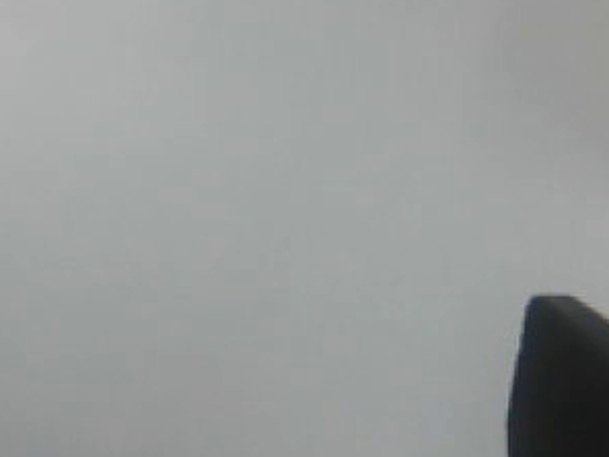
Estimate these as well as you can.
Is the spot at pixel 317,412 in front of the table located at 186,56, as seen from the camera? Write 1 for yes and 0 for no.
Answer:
1
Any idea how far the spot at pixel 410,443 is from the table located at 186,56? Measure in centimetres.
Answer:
~19.7cm.
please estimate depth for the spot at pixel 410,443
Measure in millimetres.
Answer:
~372mm.
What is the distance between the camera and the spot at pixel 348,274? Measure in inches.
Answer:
~16.0in.
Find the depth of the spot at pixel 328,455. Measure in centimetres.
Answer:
~36.7cm.
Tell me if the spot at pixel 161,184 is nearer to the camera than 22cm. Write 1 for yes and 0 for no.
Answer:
0
